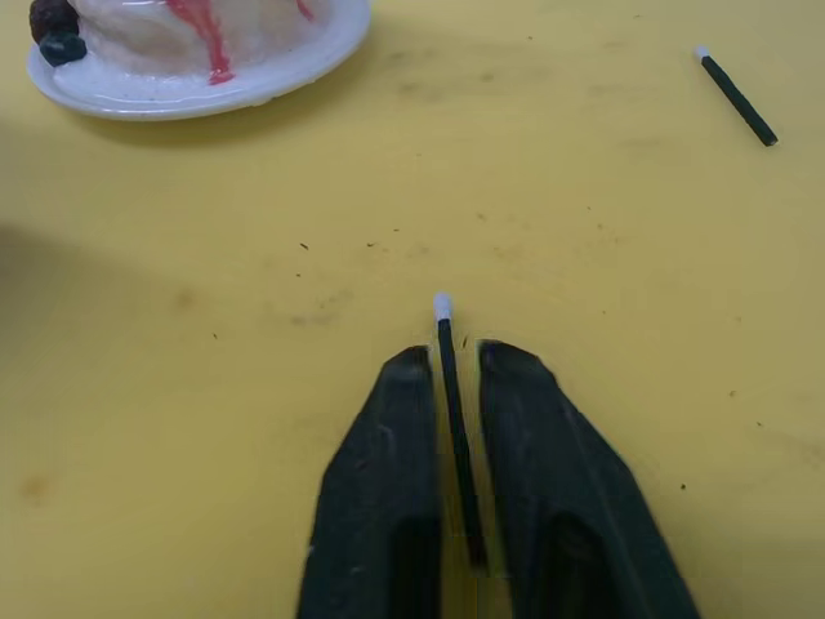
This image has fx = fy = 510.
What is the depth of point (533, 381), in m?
0.08
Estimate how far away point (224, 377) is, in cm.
10.8
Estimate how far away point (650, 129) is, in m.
0.16
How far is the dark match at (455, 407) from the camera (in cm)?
10.6
